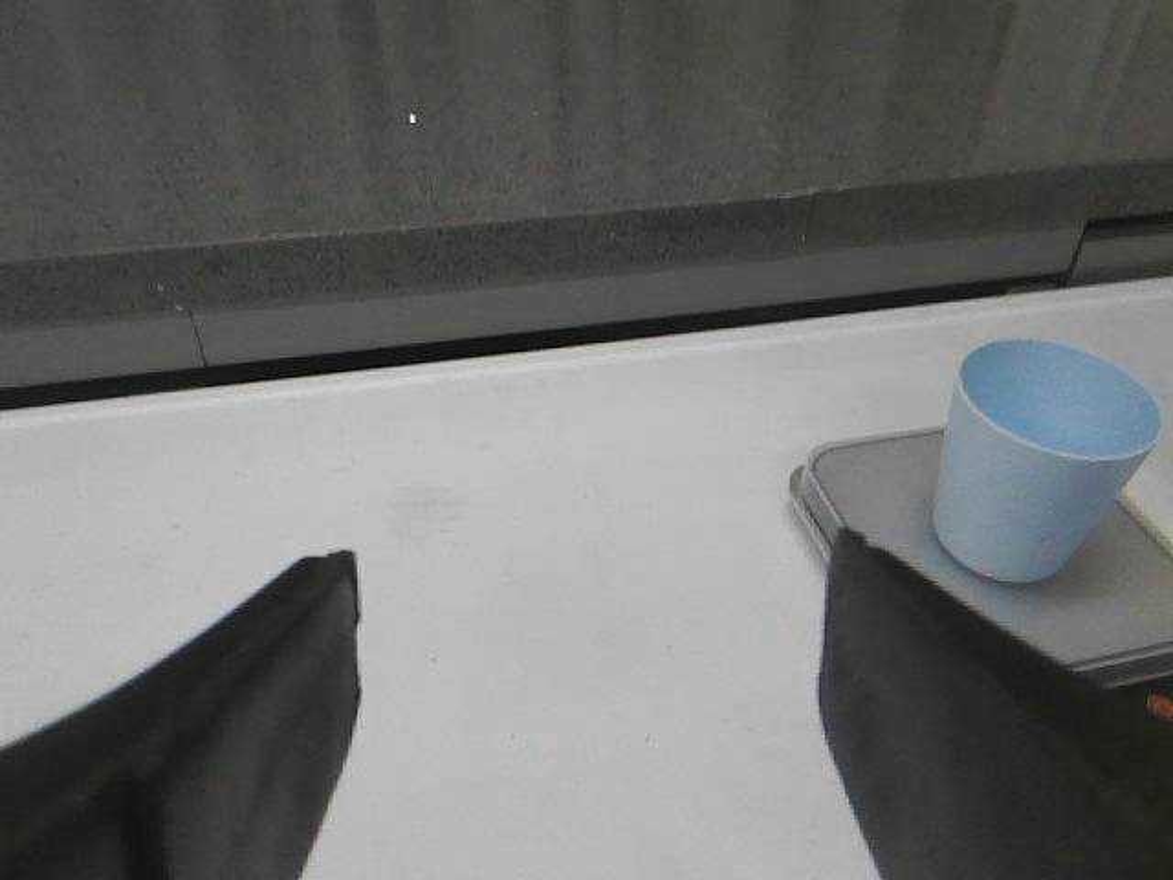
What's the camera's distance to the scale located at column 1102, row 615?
37.2 cm
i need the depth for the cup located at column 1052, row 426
37.8 cm
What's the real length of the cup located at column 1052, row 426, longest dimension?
10.1 cm
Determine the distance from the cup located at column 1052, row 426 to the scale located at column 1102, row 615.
7.9 cm
